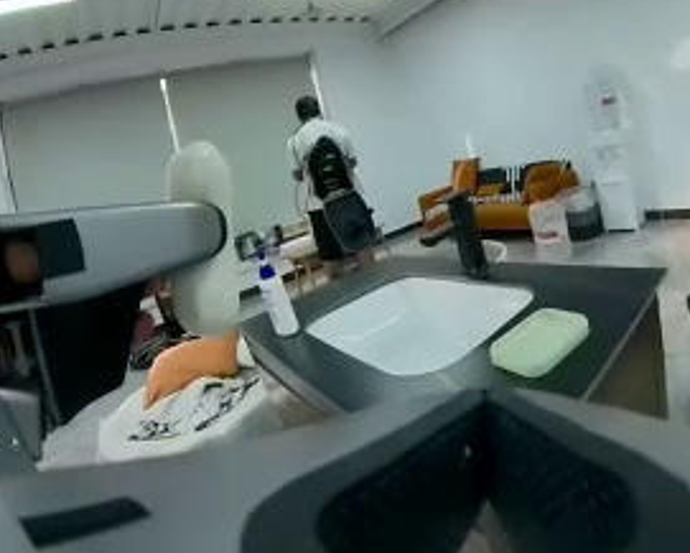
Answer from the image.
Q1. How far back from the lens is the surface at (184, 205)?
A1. Approximately 16.4 centimeters

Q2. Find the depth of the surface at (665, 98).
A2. Approximately 182.5 centimeters

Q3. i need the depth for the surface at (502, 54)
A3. Approximately 289.0 centimeters

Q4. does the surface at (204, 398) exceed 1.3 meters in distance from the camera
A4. Yes

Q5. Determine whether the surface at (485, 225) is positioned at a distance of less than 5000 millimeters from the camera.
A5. Yes

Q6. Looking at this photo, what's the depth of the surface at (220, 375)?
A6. Approximately 176.6 centimeters

